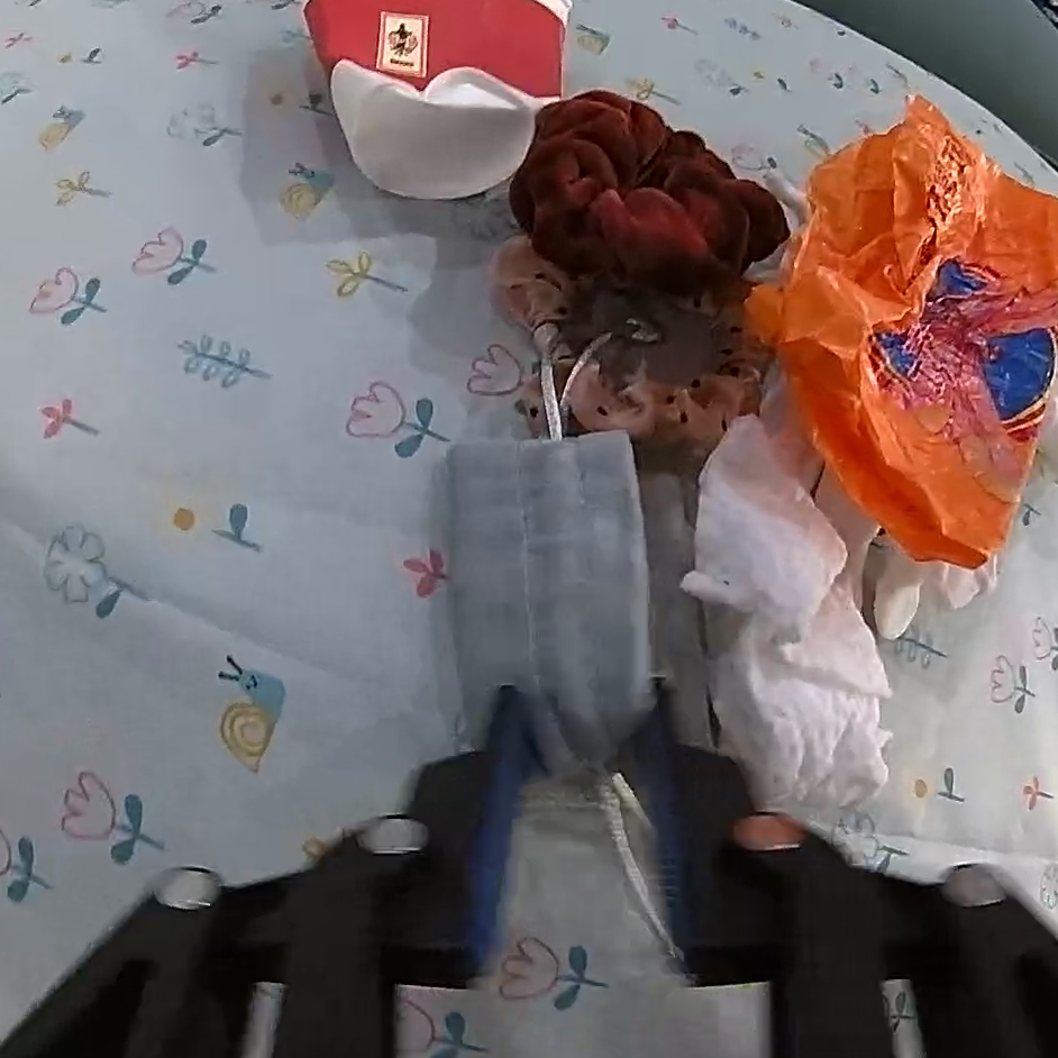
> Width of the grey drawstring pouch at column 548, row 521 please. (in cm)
Approximately 3.9 centimetres.
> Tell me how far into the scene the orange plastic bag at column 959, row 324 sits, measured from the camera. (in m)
Approximately 0.164 metres.
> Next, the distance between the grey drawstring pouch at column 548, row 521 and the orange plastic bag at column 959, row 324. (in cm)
Approximately 12.6 centimetres.
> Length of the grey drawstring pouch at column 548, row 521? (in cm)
Approximately 6.7 centimetres.
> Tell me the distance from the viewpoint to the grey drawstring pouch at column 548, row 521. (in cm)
Approximately 13.8 centimetres.
